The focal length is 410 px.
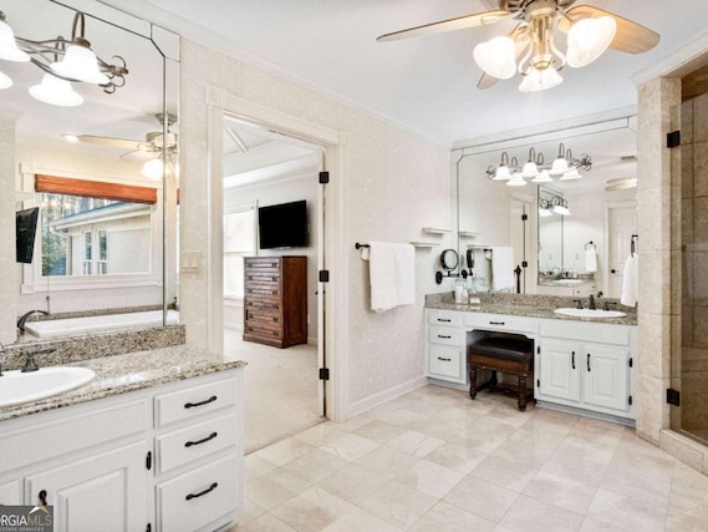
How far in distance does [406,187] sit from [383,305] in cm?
114

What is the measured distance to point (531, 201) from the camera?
379 centimetres

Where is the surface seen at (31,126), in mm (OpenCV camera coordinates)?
(-1381, -599, 1816)

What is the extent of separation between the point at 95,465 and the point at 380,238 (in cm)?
244

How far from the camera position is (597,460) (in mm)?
2390

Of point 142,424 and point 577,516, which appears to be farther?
point 577,516

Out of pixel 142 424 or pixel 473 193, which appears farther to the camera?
pixel 473 193

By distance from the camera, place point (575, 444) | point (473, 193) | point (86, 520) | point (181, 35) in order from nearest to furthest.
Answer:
point (86, 520), point (181, 35), point (575, 444), point (473, 193)

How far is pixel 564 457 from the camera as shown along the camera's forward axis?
2.43 m

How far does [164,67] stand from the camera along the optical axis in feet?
6.94

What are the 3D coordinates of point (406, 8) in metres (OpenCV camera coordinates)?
(0.26, -1.26, 1.98)

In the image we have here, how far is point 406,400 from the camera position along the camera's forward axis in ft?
11.5

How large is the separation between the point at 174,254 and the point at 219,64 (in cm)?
111

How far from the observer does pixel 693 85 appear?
2.55m

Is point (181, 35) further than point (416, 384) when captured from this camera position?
No

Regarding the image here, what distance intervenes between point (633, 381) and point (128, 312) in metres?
3.21

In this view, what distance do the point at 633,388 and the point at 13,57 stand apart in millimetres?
3869

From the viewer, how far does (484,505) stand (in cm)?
198

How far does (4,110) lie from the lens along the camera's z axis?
68.6 inches

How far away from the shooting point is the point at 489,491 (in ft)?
6.88

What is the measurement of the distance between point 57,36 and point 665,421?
12.8ft

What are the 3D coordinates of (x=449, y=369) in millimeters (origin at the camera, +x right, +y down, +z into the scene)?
(898, 962, 3754)

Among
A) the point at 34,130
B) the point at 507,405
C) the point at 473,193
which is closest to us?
the point at 34,130
